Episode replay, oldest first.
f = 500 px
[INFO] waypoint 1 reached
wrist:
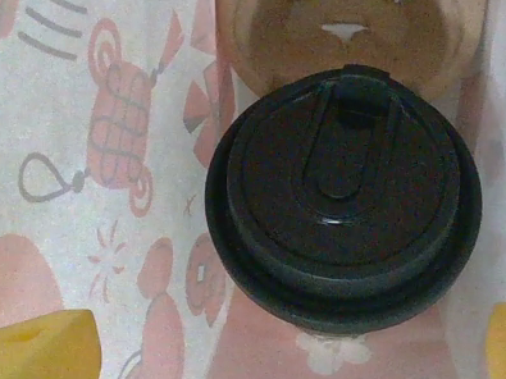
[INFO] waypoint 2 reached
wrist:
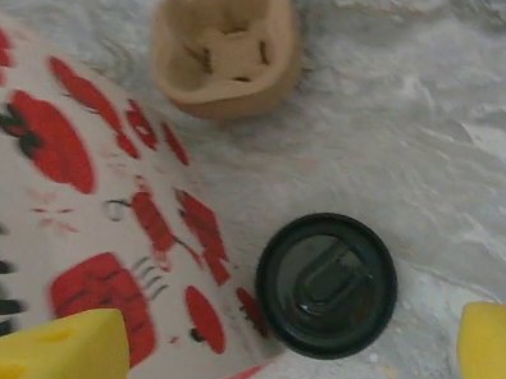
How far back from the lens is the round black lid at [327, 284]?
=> Approximately 30.6 cm
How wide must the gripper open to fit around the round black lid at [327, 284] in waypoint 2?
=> Approximately 8.8 cm
